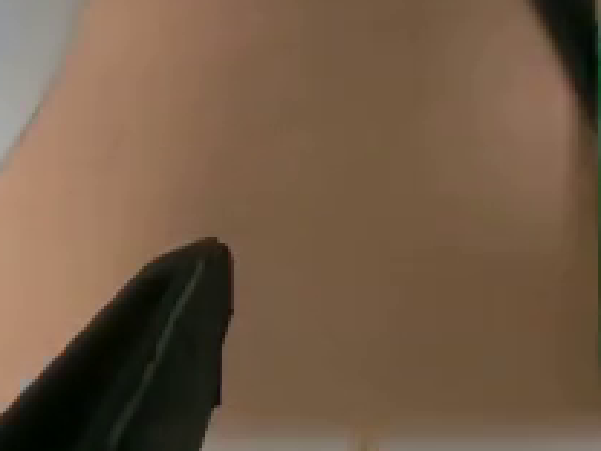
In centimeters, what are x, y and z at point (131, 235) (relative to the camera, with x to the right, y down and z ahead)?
(-3.4, 0.3, 21.6)

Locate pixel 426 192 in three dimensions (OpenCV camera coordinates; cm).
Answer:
(2.7, -0.7, 20.5)

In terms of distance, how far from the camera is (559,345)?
7.25 inches

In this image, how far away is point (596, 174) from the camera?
7.78 inches

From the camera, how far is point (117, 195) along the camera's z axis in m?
0.221

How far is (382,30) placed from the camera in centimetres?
22.5

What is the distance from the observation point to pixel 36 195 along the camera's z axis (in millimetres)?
224

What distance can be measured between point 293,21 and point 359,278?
0.068 m

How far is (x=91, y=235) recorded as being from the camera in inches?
8.56

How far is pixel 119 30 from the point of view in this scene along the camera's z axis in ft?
0.788

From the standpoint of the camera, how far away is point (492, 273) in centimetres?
19.4

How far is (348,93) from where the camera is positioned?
0.220 meters

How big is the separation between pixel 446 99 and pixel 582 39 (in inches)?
1.30

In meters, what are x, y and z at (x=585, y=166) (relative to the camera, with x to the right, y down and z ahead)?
(0.061, -0.013, 0.199)

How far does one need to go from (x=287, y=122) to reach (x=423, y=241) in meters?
0.043
